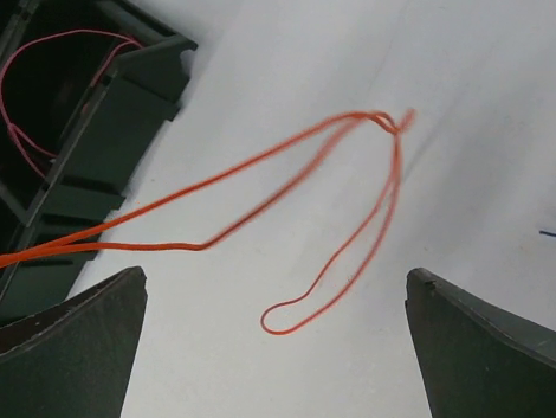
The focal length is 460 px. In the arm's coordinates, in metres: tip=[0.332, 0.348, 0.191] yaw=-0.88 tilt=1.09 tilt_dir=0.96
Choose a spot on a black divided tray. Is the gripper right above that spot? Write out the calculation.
Black divided tray: pixel (91, 103)
Going straight down, the gripper lands at: (397, 281)
Error right in the picture ≈ -0.184 m
Error up in the picture ≈ 0.125 m
Picture right, in the arm's axes = (cos(yaw), sin(yaw)) = (cos(-0.88), sin(-0.88)) = (0.637, -0.771)
Picture up, in the arm's axes = (-sin(yaw), cos(yaw)) = (0.771, 0.637)
Move = error right * picture right + error up * picture up = -0.184 * (0.637, -0.771) + 0.125 * (0.771, 0.637) = (-0.021, 0.221) m
Goal = tip + move = (0.332, 0.348) + (-0.021, 0.221) = (0.311, 0.569) m
Length of the move = sqrt((-0.021)^2 + 0.221^2) = 0.222 m
Lined up (within 0.02 m)? 0.222 >= 0.02, so no
